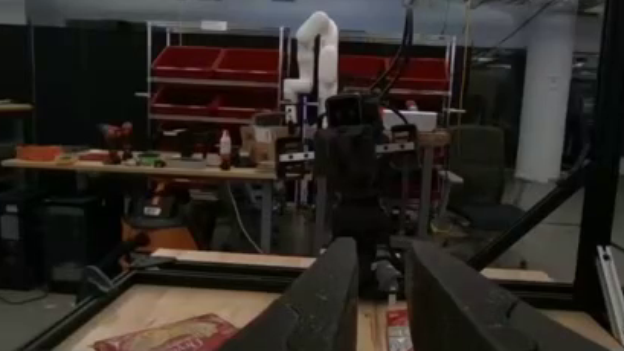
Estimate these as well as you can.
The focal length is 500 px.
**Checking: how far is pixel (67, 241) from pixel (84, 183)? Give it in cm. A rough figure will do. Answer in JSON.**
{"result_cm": 38}

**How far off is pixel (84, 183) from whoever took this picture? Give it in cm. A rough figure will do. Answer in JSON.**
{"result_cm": 304}

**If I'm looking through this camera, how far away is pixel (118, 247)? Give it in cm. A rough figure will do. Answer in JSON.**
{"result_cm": 280}

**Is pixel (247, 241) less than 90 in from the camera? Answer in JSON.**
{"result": false}

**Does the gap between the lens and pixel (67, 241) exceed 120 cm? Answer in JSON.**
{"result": true}

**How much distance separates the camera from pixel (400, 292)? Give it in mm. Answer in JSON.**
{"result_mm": 768}

